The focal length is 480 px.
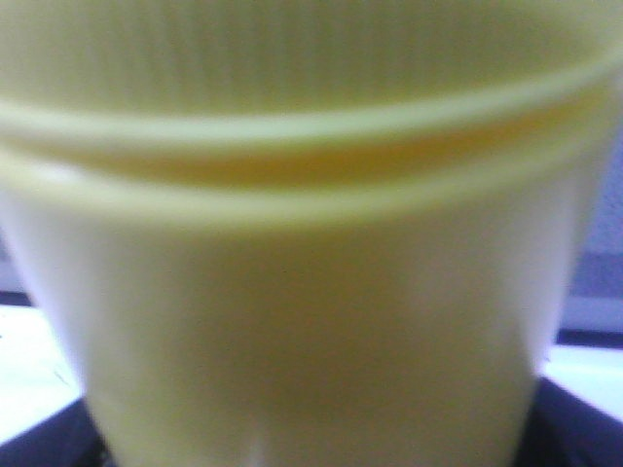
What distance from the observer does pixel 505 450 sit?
0.064 m

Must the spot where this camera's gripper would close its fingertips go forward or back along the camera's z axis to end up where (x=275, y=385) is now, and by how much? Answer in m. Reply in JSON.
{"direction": "back", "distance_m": 0.034}

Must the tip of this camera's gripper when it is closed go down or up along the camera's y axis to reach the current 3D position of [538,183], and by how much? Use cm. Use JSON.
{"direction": "up", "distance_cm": 6.1}

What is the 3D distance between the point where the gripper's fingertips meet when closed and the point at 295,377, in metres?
0.132

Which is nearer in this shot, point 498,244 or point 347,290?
point 347,290

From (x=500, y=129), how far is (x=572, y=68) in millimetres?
75

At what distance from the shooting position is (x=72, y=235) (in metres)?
0.337

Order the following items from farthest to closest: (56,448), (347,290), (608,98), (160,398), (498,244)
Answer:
(608,98) → (498,244) → (347,290) → (160,398) → (56,448)

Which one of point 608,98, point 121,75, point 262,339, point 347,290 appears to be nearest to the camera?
point 262,339

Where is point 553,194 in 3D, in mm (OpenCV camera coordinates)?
(184, -21, 364)

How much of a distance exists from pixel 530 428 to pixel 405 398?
0.025 meters

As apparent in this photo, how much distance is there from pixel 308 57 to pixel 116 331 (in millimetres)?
264

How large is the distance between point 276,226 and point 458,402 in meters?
0.171

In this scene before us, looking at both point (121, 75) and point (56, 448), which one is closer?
point (56, 448)

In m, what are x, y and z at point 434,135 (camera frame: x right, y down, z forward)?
(0.099, -0.068, 0.378)

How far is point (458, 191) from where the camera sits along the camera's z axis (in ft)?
1.170

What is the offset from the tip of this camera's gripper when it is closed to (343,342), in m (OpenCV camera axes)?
(0.016, 0.034, 0.146)

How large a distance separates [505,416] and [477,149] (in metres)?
0.272

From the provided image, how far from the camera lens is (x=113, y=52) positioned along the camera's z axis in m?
0.414

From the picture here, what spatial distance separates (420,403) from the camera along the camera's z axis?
0.250ft

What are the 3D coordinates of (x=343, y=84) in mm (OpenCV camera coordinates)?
(29, -117, 407)

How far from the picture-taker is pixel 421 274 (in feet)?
1.002

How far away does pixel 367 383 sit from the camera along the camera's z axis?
82 mm

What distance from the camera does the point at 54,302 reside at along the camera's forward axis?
1.065ft

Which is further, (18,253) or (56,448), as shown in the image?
(18,253)

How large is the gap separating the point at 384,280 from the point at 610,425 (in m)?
0.220

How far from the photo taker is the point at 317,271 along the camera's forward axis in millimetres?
302
